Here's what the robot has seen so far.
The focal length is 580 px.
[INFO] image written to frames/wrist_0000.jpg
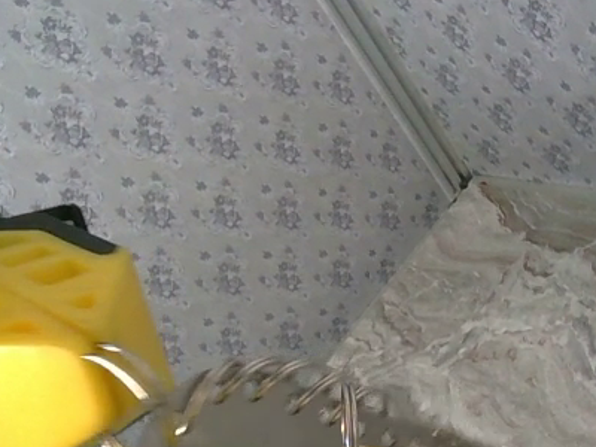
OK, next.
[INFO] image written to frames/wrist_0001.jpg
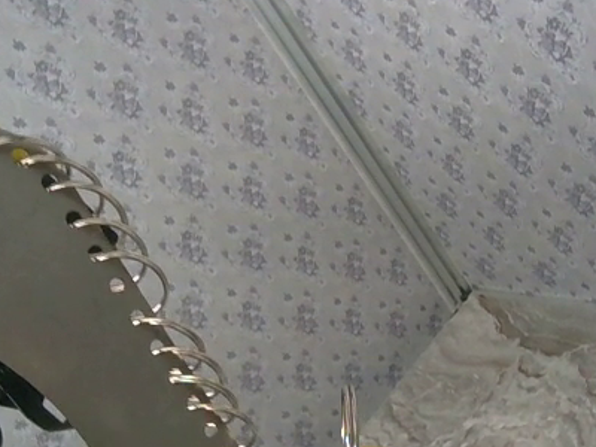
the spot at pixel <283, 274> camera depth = 85 cm.
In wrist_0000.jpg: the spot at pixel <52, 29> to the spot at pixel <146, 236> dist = 24 cm.
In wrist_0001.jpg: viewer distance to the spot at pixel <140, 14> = 77 cm.
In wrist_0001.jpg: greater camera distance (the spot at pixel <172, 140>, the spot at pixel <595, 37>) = The spot at pixel <172, 140>.
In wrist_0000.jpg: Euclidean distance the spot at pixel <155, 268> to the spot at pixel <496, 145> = 48 cm.
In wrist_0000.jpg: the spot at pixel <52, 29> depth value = 63 cm.
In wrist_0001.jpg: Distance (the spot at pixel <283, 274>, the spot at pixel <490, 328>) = 32 cm.
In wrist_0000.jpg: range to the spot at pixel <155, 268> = 71 cm.
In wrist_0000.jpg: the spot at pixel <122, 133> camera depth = 67 cm.
